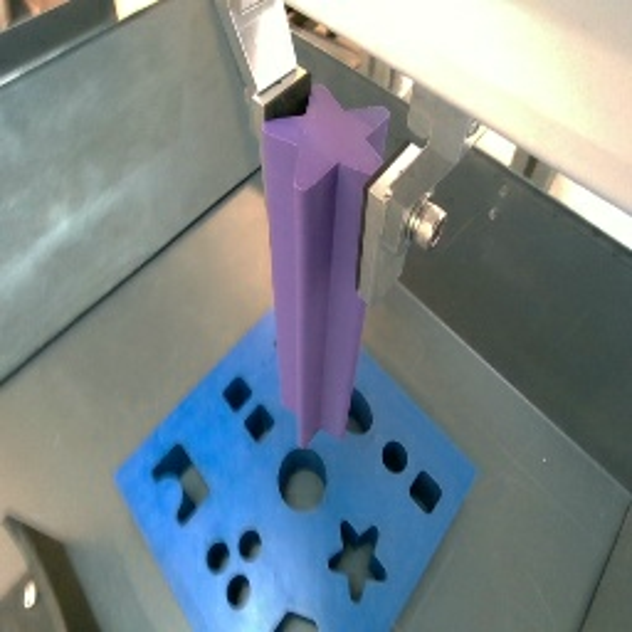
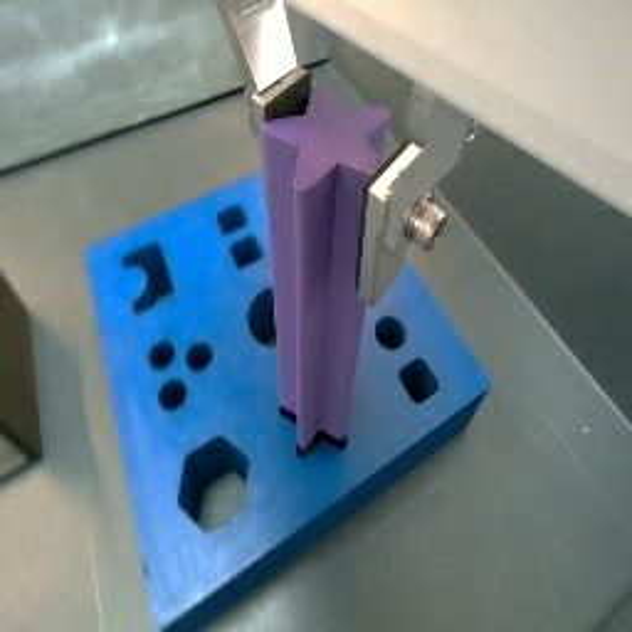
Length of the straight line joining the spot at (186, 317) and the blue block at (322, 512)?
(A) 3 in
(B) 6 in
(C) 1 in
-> (B)
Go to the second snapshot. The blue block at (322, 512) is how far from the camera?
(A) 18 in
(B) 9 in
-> (B)
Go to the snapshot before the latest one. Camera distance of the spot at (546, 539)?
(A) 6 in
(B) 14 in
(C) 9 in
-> (B)
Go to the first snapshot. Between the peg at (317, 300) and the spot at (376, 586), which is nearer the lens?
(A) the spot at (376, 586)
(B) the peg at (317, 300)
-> (B)
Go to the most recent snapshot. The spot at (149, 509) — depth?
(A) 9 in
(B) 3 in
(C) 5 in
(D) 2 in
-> (A)
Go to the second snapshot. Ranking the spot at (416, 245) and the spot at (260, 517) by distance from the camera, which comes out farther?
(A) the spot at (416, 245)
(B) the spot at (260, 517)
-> (A)
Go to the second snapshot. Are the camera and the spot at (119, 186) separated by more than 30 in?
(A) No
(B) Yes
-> (A)
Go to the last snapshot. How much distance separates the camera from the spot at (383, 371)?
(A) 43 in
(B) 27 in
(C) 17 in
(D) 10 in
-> (D)
